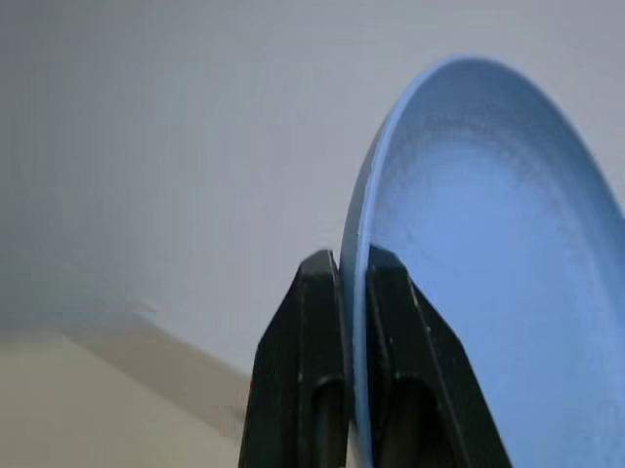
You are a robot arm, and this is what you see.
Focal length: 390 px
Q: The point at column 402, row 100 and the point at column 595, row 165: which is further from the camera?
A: The point at column 595, row 165
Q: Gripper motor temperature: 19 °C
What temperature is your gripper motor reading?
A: My gripper motor is reading 19 °C.
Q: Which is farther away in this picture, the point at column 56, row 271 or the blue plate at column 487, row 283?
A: The point at column 56, row 271
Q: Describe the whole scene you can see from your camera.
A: Two black gripper fingers are pinching the rim of a light blue plate, which is tilted up on its edge at the right of the view. Behind it is a plain, blurry background, greyish across the top and beige at the lower left.
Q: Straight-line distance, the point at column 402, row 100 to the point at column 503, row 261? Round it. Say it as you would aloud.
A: Nine centimetres
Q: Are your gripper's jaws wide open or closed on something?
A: Closed on something
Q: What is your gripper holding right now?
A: A blue plate
